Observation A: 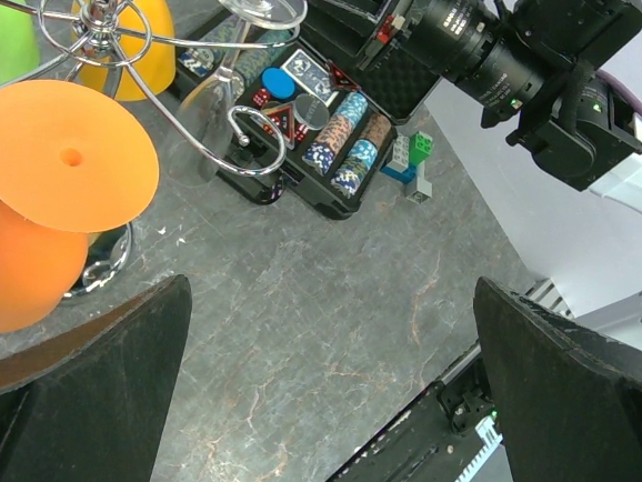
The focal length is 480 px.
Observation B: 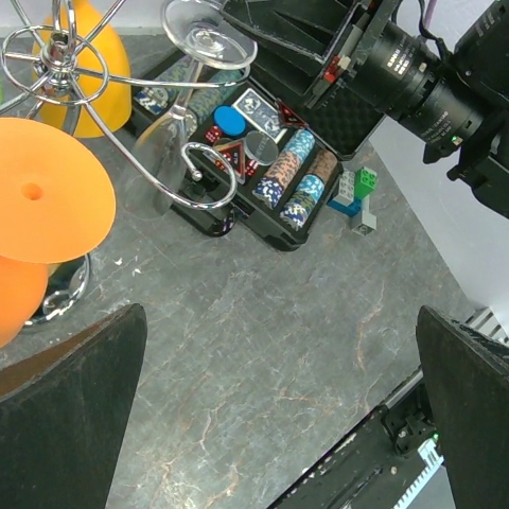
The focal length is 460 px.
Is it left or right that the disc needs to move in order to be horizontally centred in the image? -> Right
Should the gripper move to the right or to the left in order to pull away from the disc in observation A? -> Right
